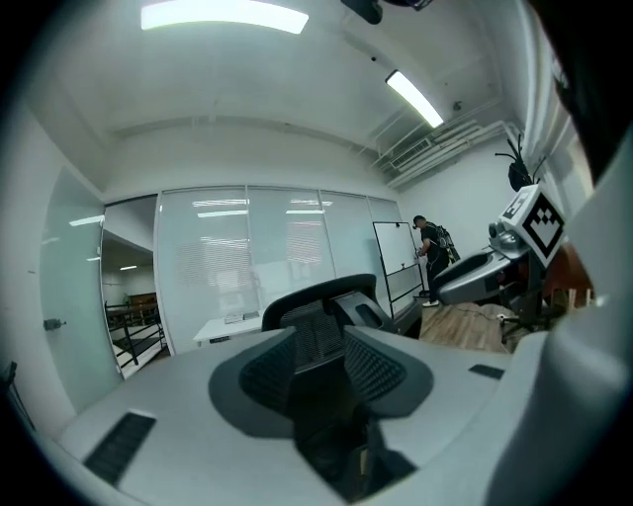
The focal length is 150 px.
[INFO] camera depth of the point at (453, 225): 240 cm
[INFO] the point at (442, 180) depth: 247 cm
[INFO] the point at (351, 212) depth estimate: 240 cm
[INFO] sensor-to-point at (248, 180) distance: 168 cm
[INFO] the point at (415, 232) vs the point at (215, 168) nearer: the point at (215, 168)
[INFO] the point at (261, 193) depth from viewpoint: 175 cm
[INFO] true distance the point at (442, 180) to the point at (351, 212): 231 cm
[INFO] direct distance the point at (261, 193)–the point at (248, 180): 24 cm
